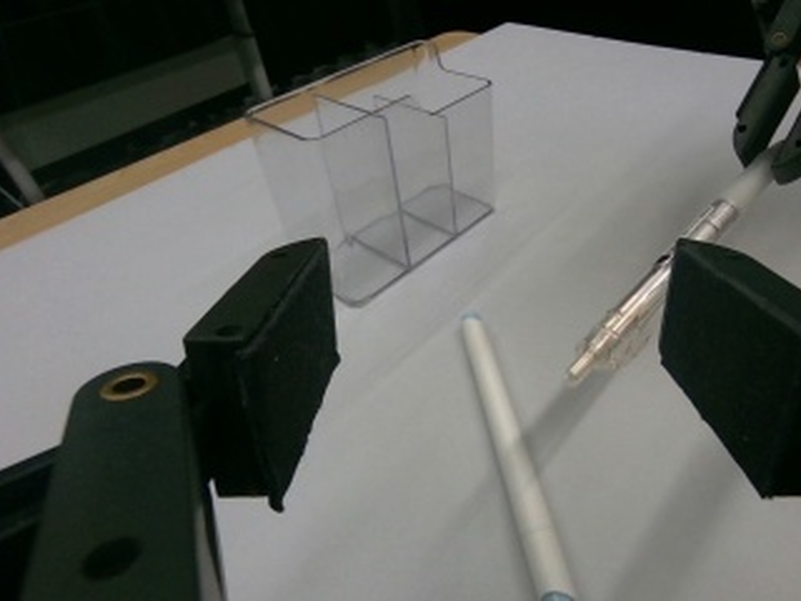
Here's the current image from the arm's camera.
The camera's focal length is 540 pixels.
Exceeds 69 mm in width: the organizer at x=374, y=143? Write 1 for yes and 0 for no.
1
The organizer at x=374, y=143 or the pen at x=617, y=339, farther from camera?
The organizer.
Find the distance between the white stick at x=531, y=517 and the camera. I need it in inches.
7.7 in.
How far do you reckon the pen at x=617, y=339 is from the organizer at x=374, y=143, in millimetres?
160 mm.
